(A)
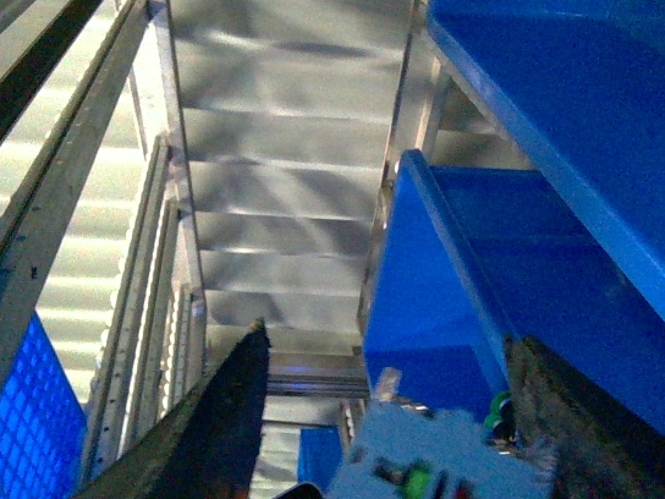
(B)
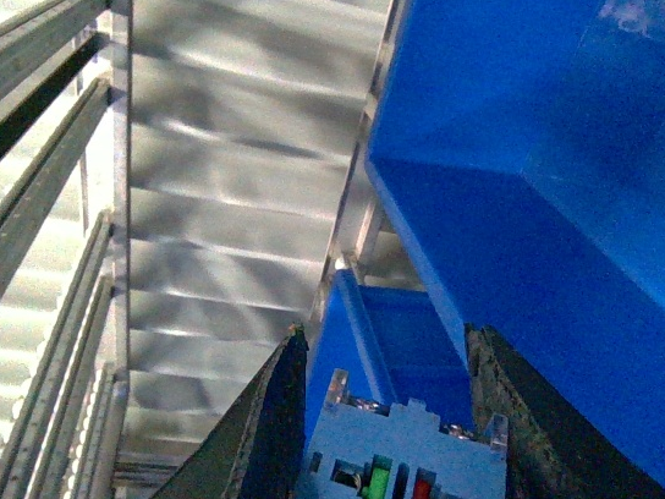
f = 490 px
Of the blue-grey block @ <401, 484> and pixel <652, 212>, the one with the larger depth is pixel <652, 212>.
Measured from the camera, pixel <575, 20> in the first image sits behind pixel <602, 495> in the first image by 35.6 cm.
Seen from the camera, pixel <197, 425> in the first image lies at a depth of 7.1 cm.
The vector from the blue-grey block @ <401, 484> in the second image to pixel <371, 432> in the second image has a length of 0.9 cm.
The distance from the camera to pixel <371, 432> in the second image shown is 7.9 cm.
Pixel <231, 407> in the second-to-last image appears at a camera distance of 7.6 cm.
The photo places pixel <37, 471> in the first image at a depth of 43.8 cm.
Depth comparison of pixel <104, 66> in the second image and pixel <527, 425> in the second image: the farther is pixel <104, 66> in the second image.
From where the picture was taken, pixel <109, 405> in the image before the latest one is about 55.5 cm away.
